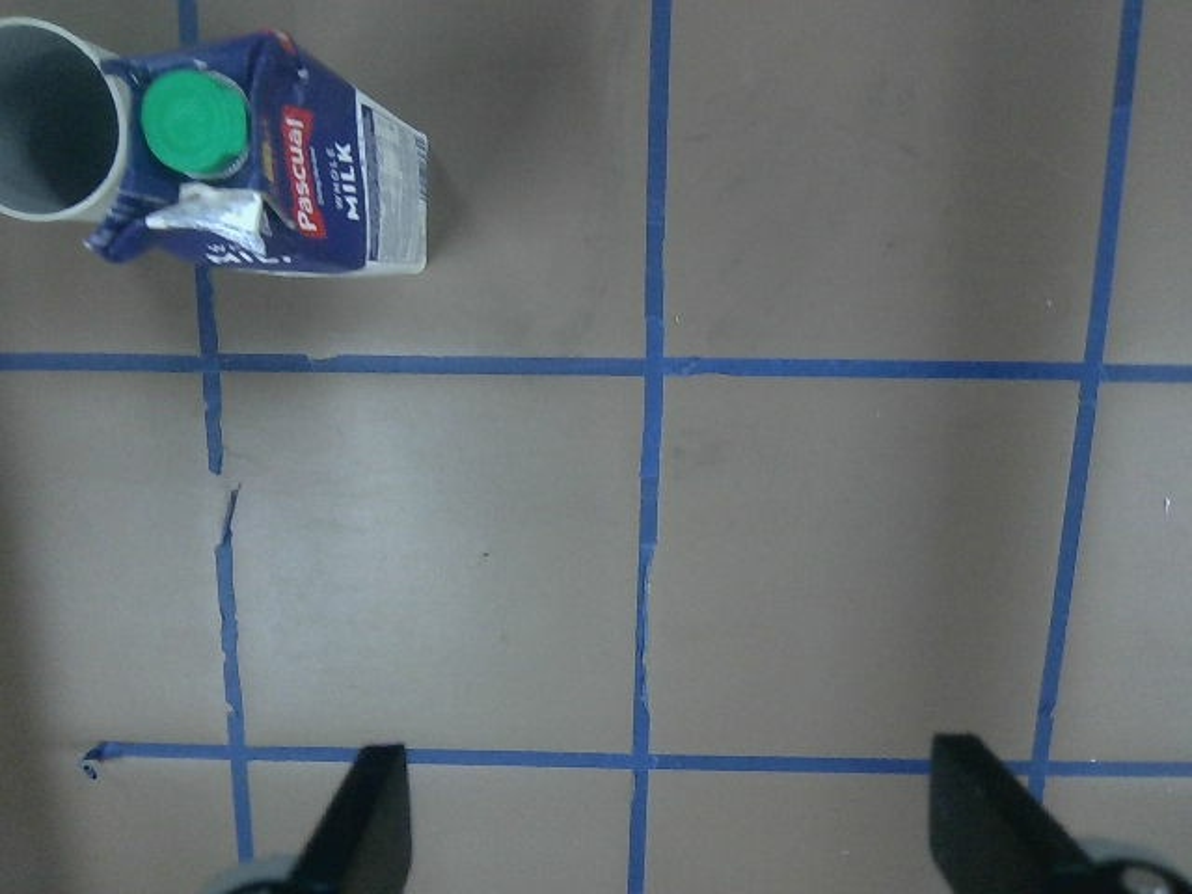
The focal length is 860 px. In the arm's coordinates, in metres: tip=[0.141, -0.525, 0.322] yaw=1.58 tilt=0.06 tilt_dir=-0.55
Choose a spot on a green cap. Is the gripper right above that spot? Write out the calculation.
Green cap: pixel (192, 110)
Where the gripper would land: (640, 469)
Offset right in the picture ≈ -0.140 m
Offset up in the picture ≈ 0.149 m
Picture right, in the arm's axes = (cos(yaw), sin(yaw)) = (cos(1.58), sin(1.58)) = (-0.009, 1.000)
Picture up, in the arm's axes = (-sin(yaw), cos(yaw)) = (-1.000, -0.009)
Move = offset right · picture right + offset up · picture up = -0.140 · (-0.009, 1.000) + 0.149 · (-1.000, -0.009) = (-0.148, -0.141) m
Goal = tip + move = (0.141, -0.525) + (-0.148, -0.141) = (-0.007, -0.666) m
Distance to move = √((-0.148)² + (-0.141)²) = 0.204 m
Lined up (within 0.02 m)? 0.204 ≥ 0.02, so no
